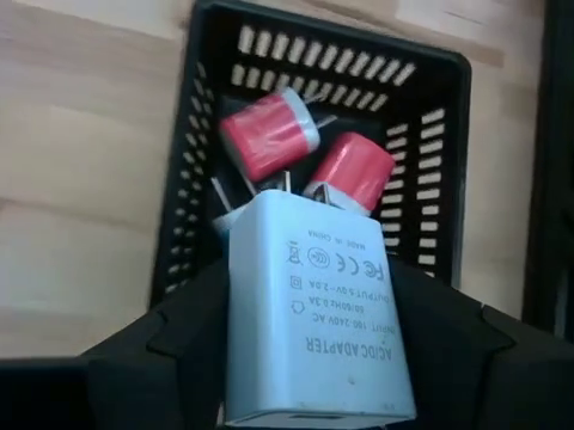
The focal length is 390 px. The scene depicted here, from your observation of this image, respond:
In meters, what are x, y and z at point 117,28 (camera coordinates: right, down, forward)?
(-0.080, -0.088, 0.180)

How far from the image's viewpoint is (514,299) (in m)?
0.221

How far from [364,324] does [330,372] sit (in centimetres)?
1.4

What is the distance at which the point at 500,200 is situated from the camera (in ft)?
0.731

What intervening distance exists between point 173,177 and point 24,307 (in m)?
0.098

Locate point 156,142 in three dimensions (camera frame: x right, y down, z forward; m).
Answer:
(-0.061, -0.034, 0.181)

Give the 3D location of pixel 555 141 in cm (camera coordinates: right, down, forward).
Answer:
(14.8, -4.1, 21.7)

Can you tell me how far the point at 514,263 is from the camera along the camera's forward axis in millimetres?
223

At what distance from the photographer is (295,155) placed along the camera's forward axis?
166 millimetres

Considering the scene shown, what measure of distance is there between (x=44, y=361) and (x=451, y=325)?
0.204 feet

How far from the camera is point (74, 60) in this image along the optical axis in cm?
17.5

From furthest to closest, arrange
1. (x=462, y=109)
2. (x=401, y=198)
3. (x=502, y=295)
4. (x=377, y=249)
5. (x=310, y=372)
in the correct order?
(x=502, y=295), (x=401, y=198), (x=462, y=109), (x=377, y=249), (x=310, y=372)

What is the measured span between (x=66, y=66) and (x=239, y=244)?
0.462ft

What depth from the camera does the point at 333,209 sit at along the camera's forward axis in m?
0.097

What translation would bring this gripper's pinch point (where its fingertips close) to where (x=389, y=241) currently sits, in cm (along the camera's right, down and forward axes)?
(4.0, -0.5, 7.7)

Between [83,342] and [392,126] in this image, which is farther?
[392,126]

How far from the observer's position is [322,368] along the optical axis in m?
0.077

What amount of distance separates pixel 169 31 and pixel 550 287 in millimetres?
234

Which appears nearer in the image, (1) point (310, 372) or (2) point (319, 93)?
(1) point (310, 372)

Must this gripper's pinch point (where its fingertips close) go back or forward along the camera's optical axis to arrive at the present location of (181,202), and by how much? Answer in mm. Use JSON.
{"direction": "forward", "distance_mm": 29}

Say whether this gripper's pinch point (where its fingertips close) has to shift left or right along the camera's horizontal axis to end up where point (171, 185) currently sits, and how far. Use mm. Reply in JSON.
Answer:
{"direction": "left", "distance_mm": 47}

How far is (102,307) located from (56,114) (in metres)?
0.089

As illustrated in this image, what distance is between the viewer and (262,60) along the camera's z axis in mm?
162

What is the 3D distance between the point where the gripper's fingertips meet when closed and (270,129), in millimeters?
75

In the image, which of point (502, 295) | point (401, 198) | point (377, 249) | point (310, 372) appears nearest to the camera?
point (310, 372)

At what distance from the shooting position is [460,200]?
6.06 inches

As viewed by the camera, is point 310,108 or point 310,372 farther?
point 310,108
